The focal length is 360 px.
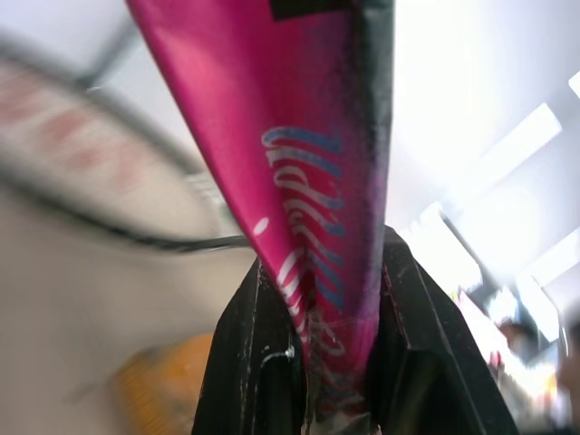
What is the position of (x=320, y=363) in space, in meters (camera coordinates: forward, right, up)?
(0.061, 0.005, -0.025)

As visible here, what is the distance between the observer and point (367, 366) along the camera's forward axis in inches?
2.39

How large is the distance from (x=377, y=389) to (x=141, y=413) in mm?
200

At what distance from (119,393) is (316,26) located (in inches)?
9.48

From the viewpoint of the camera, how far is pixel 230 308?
0.064m

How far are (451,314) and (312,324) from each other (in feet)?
0.077

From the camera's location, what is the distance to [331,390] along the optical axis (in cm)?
6.3

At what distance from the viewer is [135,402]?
215 mm

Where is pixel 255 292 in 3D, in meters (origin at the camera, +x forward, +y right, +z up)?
(0.065, -0.006, -0.013)

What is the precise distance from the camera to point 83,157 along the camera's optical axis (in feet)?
1.172

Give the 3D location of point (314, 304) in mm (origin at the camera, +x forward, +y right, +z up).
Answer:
(61, 4, -14)

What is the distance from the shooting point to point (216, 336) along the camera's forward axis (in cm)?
6.1

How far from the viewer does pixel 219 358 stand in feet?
0.190

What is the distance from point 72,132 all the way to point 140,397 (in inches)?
11.39

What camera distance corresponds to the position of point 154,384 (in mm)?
217

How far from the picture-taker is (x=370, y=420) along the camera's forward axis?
6.5 centimetres
